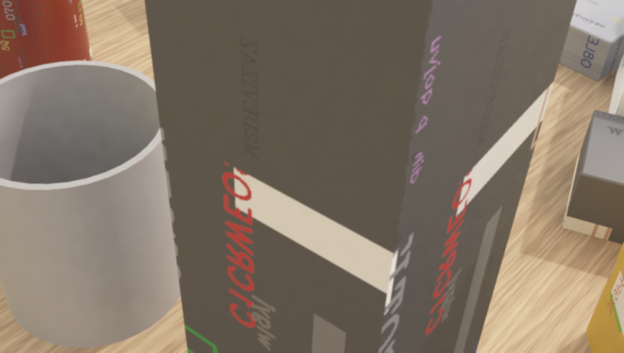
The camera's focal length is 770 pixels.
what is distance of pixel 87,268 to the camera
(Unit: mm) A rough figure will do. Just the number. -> 292
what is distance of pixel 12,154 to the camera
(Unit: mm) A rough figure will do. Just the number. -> 330
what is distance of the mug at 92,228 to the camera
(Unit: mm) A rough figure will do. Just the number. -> 281
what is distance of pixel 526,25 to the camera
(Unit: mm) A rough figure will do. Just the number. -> 164
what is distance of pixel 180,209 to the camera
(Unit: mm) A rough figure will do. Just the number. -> 199
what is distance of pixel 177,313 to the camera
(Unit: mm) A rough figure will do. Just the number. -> 338
